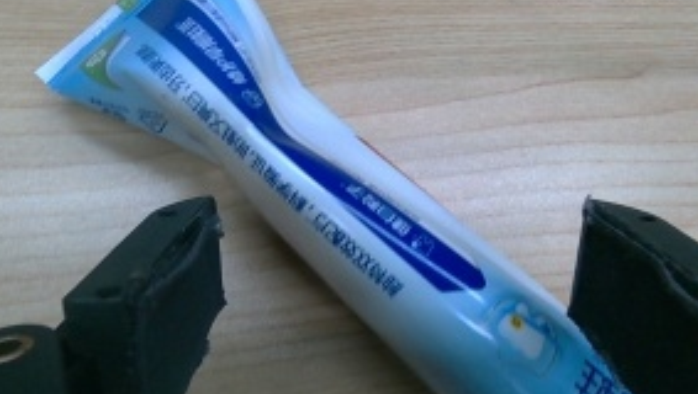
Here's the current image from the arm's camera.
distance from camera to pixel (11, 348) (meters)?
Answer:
0.066
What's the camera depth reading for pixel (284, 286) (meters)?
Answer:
0.137
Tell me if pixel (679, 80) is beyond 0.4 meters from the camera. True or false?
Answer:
false
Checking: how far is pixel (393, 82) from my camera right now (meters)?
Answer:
0.168
